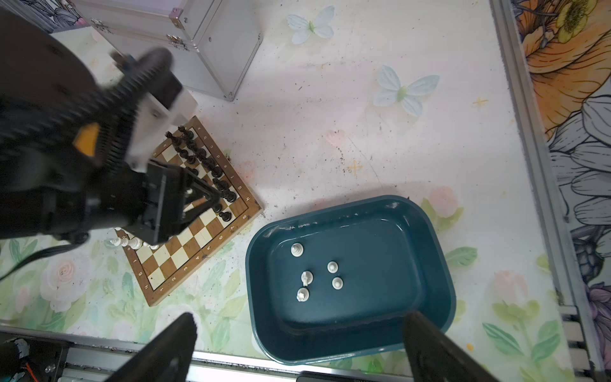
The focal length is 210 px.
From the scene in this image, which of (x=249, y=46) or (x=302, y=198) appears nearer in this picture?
(x=302, y=198)

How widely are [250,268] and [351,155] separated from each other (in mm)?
239

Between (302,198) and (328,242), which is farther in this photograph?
(302,198)

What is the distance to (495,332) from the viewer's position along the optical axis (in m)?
0.280

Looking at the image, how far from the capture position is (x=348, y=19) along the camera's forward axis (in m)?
0.444

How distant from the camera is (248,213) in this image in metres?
0.362

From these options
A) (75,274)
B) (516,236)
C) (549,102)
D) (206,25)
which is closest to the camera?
(516,236)

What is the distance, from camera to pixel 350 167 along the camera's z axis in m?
0.368

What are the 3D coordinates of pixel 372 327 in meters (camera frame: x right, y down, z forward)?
(0.102, 0.162, 0.297)

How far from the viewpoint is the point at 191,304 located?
358 millimetres

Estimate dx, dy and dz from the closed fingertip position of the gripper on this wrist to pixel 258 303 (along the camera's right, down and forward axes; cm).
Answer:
(-5.5, 7.9, 19.9)

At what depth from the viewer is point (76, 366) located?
1.210 feet

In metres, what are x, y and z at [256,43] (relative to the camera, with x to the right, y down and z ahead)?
(-0.091, -0.315, 0.455)

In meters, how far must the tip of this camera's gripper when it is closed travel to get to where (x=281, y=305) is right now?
0.256

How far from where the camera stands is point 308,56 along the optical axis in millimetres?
438

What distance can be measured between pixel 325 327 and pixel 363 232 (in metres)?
0.142

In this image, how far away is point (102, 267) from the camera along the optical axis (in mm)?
403

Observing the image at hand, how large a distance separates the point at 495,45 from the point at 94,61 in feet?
2.931

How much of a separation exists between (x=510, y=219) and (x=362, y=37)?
394 millimetres

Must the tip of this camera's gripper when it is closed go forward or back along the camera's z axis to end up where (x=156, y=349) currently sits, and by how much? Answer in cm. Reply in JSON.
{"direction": "back", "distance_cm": 2.3}

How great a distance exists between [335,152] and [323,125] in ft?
0.188

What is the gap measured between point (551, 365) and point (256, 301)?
377 mm

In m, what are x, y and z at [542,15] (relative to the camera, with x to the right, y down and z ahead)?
(0.429, -0.309, 0.380)

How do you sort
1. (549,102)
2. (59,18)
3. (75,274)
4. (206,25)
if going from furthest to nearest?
(59,18), (75,274), (549,102), (206,25)

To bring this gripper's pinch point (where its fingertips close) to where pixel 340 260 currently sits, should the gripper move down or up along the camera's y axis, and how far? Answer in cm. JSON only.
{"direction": "down", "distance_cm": 3.4}

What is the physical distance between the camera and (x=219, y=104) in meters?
0.447

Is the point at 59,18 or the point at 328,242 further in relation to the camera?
the point at 59,18
